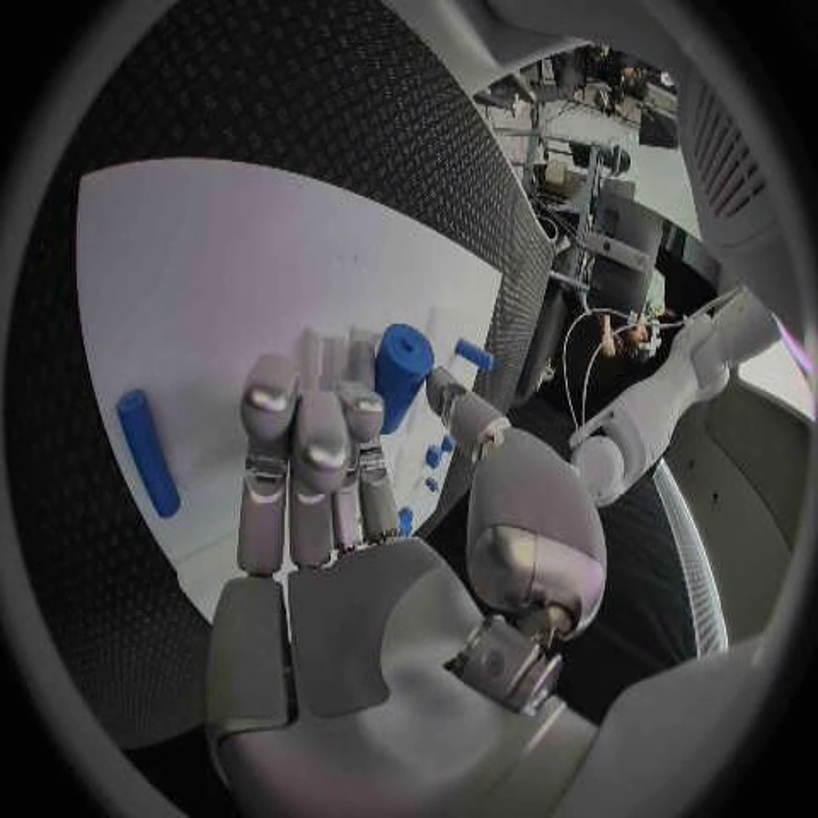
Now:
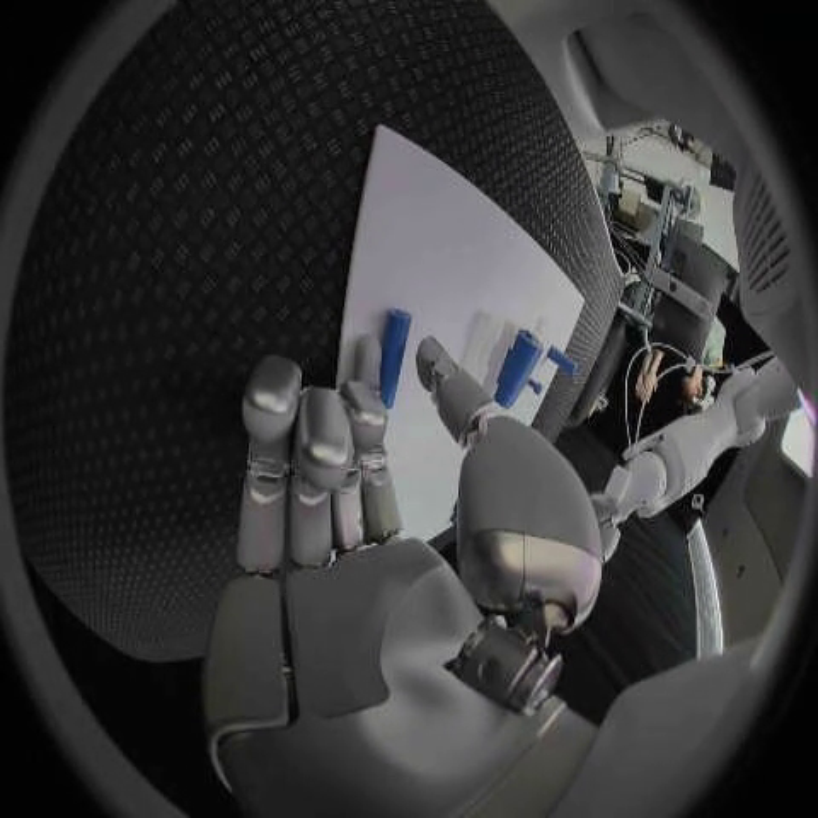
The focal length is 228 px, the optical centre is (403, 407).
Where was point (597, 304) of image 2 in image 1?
[524, 279]
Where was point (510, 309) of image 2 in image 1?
[373, 313]
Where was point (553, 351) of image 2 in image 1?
[462, 347]
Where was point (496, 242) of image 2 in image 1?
[316, 229]
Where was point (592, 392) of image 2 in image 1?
[537, 365]
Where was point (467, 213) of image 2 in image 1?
[245, 207]
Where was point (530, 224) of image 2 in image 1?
[386, 188]
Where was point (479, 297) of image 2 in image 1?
[305, 315]
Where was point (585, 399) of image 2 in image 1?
[531, 373]
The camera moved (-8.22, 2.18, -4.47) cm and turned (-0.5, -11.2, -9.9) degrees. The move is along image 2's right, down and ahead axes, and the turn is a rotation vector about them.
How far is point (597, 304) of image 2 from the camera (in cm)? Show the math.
Same point in image 1: (524, 279)
Lens distortion: too large to triangulate
Depth: about 35.8 cm
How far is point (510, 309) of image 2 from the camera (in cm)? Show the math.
Same point in image 1: (373, 313)
Lens distortion: too large to triangulate
Depth: about 19.3 cm
